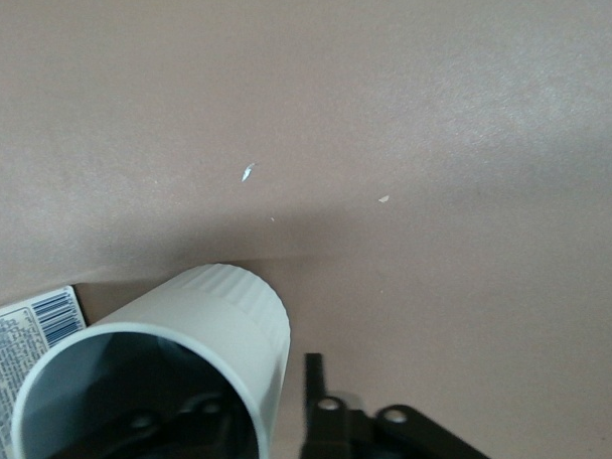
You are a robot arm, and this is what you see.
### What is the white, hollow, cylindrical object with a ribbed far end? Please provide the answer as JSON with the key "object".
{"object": "cup or cylindrical container"}

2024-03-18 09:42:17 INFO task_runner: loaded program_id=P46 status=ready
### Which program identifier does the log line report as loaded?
The log line reports the program identifier P46.

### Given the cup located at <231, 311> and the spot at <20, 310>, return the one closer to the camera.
cup located at <231, 311>

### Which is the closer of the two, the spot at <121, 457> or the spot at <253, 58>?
spot at <121, 457>

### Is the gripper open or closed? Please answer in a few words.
The gripper is open.

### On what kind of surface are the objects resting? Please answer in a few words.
A plain, brownish-beige surface.

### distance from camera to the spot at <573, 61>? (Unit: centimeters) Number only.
17

